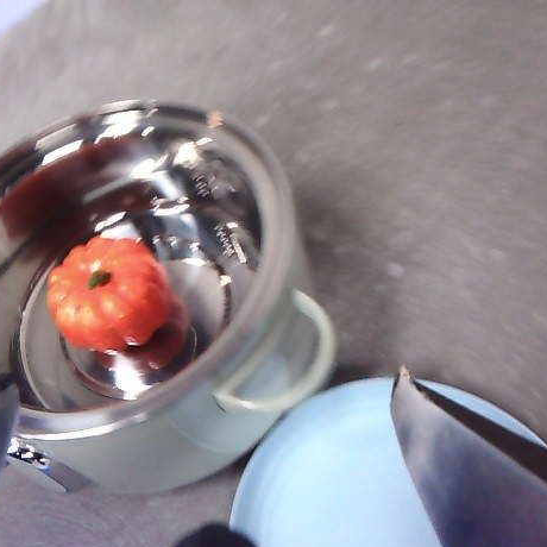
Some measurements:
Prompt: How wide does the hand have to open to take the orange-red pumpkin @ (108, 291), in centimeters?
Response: That'd be about 7.6 centimeters.

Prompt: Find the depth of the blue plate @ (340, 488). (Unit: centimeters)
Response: Maybe 33.8 centimeters.

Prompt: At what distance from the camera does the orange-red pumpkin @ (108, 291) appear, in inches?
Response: The orange-red pumpkin @ (108, 291) sits about 13.0 inches away.

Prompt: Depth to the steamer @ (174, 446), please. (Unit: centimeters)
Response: Looks like 28.6 centimeters.

